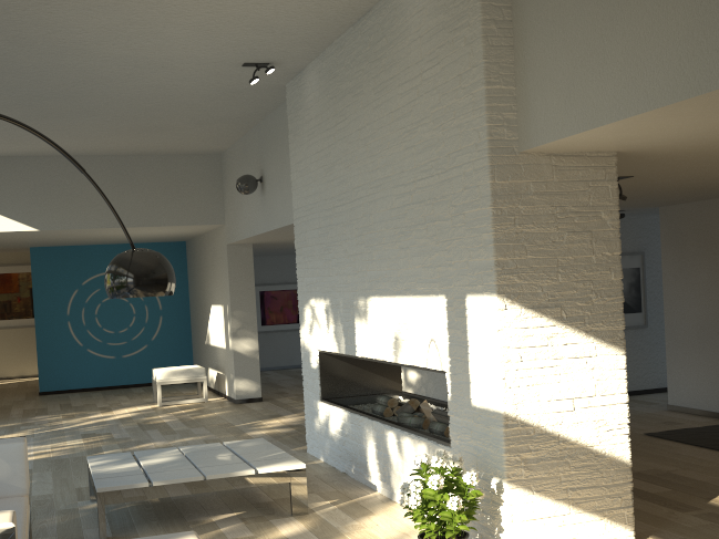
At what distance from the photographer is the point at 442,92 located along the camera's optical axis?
509 centimetres

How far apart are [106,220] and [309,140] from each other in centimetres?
478

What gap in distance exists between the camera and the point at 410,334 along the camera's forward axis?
5707mm

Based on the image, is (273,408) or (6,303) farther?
(6,303)

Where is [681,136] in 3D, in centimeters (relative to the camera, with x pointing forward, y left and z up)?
(442, -145, 60)

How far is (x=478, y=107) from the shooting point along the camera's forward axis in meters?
4.69

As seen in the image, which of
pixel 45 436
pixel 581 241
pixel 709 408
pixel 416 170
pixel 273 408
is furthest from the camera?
pixel 273 408

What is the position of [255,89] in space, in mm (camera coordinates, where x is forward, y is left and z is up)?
(8290, 867, 1502)

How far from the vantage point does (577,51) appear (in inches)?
162

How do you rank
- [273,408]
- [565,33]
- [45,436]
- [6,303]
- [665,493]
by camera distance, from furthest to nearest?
[6,303] > [273,408] > [45,436] > [665,493] > [565,33]

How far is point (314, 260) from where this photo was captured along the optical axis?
25.1ft

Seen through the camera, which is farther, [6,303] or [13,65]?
[6,303]

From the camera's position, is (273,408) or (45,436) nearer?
(45,436)

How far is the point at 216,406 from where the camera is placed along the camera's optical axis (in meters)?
11.8

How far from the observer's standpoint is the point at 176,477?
570cm

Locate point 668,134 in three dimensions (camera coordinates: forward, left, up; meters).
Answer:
(4.32, -1.36, 0.59)

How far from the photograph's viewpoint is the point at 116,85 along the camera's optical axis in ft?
25.8

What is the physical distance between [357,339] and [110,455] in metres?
1.86

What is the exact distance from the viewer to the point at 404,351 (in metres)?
5.80

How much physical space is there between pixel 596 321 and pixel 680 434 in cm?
359

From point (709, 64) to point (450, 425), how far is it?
2.50 metres

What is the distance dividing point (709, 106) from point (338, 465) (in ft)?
14.4

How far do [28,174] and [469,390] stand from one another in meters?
7.91
